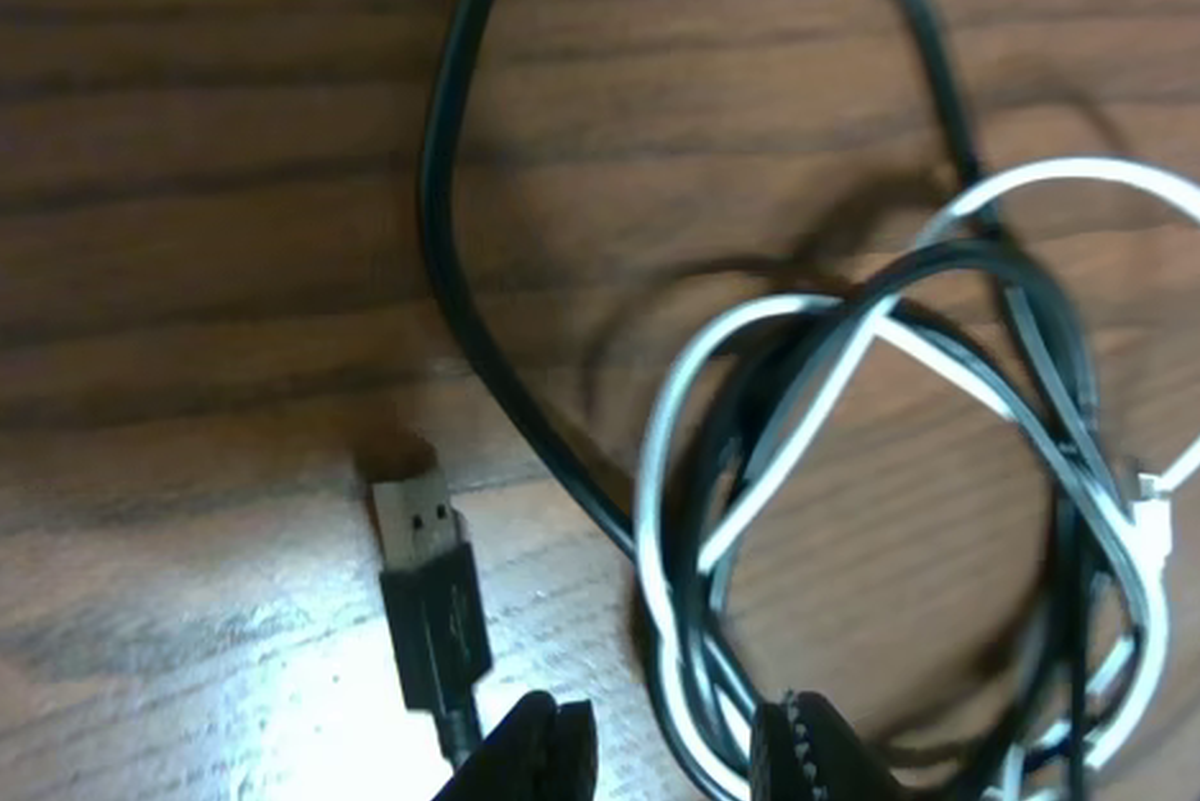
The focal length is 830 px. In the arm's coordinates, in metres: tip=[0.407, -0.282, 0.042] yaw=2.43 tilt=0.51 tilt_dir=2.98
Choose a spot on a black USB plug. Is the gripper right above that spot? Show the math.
Black USB plug: at (428, 577)
Going straight down, the gripper lands at: (545, 598)
Error right in the image ≈ -0.019 m
Error up in the image ≈ 0.009 m
Image right, in the arm's axes = (cos(yaw), sin(yaw)) = (cos(2.43), sin(2.43)) = (-0.757, 0.653)
Image up, in the arm's axes = (-sin(yaw), cos(yaw)) = (-0.653, -0.757)
Move = error right · image right + error up · image up = -0.019 · (-0.757, 0.653) + 0.009 · (-0.653, -0.757) = (0.009, -0.019) m
New position = tip + move = (0.407, -0.282) + (0.009, -0.019) = (0.416, -0.301) m
Distance to move = √(0.009² + (-0.019)²) = 0.021 m
Lined up (within 0.02 m)? 0.021 ≥ 0.02, so no
